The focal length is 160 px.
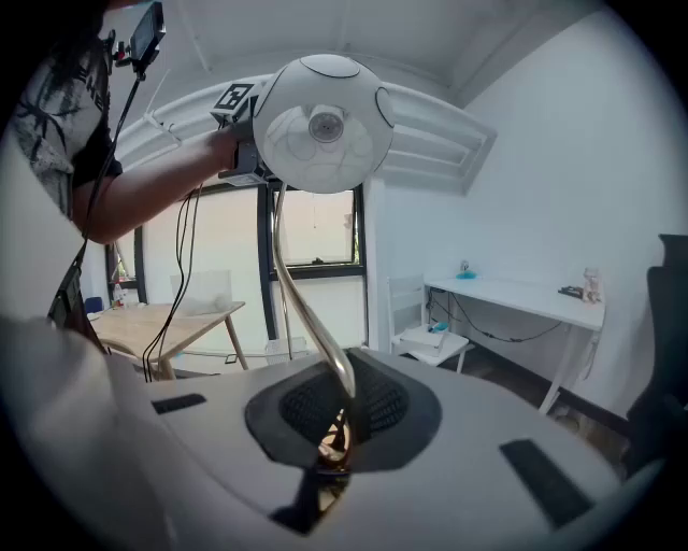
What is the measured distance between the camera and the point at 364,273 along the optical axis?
4.847 ft

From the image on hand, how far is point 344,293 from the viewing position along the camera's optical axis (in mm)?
1486

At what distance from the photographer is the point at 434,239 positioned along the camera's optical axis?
1316mm

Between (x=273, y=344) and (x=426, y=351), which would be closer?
(x=426, y=351)

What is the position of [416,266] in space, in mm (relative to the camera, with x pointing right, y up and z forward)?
(590, 60, 1311)

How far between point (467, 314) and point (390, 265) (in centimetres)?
101.3

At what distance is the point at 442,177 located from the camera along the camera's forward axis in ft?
4.197

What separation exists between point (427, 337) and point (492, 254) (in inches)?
38.49

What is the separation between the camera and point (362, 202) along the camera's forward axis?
138.9cm

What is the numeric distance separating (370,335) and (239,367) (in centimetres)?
128.5

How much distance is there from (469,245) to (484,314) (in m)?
0.678

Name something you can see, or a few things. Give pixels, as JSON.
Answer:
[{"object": "globe", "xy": [323, 124]}, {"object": "stem", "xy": [310, 324]}]

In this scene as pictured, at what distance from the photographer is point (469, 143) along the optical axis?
3.303 feet

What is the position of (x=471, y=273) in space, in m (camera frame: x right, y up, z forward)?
(1.153, -0.004, 1.290)

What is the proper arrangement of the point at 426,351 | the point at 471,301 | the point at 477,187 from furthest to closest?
the point at 471,301 > the point at 477,187 > the point at 426,351

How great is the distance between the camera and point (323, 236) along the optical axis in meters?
1.512

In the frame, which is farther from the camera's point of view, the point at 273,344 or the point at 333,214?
the point at 333,214

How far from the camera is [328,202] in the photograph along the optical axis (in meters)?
1.460
